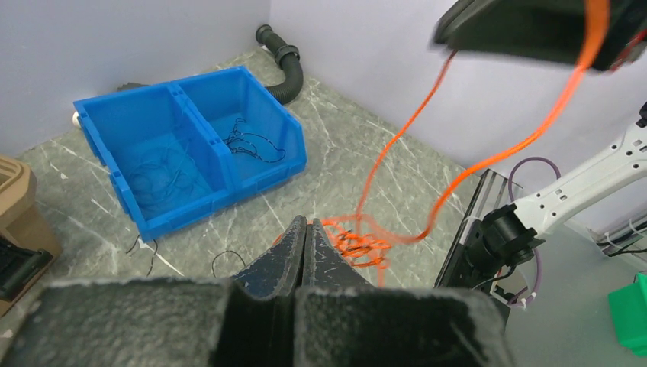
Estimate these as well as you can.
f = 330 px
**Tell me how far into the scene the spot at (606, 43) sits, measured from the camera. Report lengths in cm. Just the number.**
15.6

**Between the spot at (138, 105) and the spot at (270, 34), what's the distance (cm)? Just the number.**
46.4

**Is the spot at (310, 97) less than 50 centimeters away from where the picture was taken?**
no

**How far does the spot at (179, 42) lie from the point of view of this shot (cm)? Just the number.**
71.7

